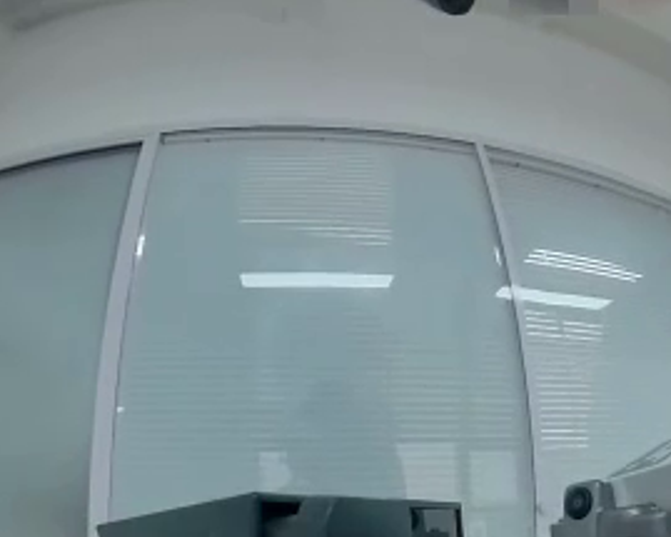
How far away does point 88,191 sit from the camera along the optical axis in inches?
45.23

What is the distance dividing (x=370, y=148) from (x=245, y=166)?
400 millimetres

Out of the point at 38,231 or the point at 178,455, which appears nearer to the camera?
the point at 178,455

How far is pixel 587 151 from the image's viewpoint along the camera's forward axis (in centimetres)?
147.8

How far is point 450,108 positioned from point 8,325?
1637 millimetres

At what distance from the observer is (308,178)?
120.6cm

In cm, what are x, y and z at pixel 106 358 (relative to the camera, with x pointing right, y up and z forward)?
(-58.3, -19.3, 84.6)

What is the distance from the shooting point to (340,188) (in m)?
1.20

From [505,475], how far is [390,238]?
0.71 m

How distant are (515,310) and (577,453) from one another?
1.394 feet

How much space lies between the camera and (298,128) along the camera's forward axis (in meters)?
1.31

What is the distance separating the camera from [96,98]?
1.37 metres

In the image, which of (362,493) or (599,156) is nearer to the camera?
(362,493)

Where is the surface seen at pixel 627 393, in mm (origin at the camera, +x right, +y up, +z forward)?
(878, -296, 941)

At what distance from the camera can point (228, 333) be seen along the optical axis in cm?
92.3

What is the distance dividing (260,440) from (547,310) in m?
0.88

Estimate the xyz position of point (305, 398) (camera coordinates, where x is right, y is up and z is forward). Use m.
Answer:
(-0.070, -0.303, 0.856)

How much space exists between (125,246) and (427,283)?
0.85m

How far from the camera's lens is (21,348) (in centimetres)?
85.6

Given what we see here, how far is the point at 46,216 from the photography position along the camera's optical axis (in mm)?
1093

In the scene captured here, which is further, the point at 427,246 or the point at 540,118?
the point at 540,118

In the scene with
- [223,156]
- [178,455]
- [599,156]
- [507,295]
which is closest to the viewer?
[178,455]

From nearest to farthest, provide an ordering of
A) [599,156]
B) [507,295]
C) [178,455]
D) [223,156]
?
[178,455] → [507,295] → [223,156] → [599,156]
